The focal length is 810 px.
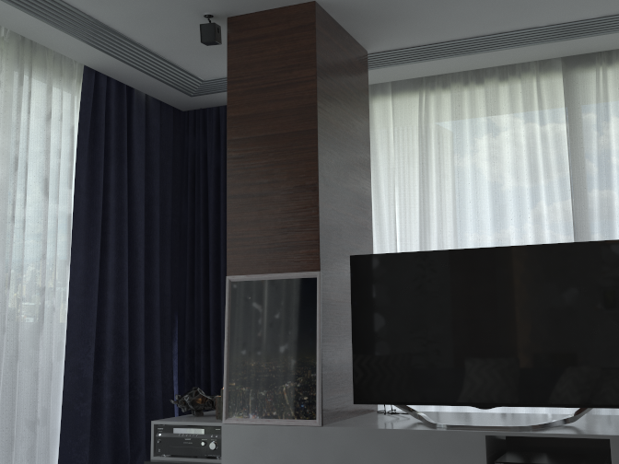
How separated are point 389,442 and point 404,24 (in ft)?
7.13

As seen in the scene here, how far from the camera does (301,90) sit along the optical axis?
3.97 m

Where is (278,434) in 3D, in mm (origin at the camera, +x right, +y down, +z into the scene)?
(-141, 924, 3752)

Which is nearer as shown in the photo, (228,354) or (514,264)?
(514,264)

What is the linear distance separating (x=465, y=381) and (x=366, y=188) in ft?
4.34

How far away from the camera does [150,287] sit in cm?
544

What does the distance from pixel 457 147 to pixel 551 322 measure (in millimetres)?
1855

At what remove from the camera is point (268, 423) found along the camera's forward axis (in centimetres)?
378

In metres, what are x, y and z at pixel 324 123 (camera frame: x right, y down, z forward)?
(0.08, -0.54, 4.01)

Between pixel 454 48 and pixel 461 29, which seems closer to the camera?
pixel 461 29

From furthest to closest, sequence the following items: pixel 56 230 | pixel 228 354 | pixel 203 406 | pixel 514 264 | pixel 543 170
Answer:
pixel 543 170 > pixel 56 230 > pixel 203 406 > pixel 228 354 > pixel 514 264

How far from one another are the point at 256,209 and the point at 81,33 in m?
1.43

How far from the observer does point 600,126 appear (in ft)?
15.6

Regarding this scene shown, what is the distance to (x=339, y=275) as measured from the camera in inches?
160

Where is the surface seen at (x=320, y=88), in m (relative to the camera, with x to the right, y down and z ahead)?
(0.05, -0.70, 3.98)

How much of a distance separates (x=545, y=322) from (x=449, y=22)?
67.7 inches

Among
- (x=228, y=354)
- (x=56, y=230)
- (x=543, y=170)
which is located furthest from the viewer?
(x=543, y=170)

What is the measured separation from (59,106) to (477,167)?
257 cm

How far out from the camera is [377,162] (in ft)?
17.7

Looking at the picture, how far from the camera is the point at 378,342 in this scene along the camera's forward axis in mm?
3831

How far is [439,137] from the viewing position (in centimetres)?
523

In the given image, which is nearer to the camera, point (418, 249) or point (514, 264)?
point (514, 264)

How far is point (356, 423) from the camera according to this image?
3825 mm
